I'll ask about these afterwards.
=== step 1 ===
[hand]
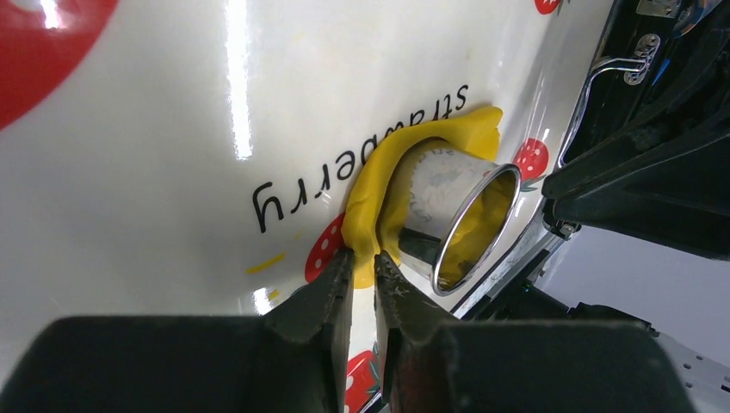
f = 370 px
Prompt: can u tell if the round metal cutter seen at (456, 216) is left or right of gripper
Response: Right

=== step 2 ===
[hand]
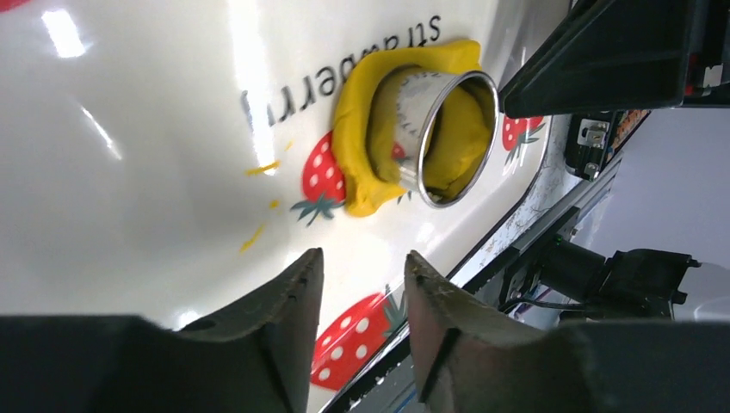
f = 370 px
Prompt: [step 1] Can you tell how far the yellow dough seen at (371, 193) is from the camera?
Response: Around 0.135 metres

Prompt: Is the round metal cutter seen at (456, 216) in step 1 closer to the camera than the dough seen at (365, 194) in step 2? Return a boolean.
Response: True

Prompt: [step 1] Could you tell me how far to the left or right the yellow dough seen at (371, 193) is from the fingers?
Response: 0.004 metres right

